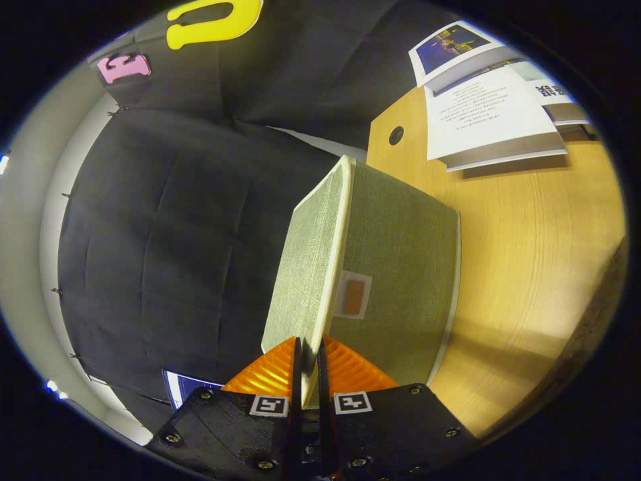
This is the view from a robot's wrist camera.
[request] What's the range from the camera to the box at <402, 267>?
[reply] approx. 18.8 centimeters
[request] How far back from the lens is the spot at <316, 267>?
[reply] approx. 17.5 centimeters
[request] Relative to the camera, is the spot at <421, 219> farther off than the spot at <380, 350>? (Y/N)
[reply] Y
[request] I'd like the distance from the camera to the spot at <412, 133>.
[reply] approx. 38.0 centimeters
[request] farther from camera: the spot at <435, 331> than the spot at <244, 346>? (Y/N)
[reply] N
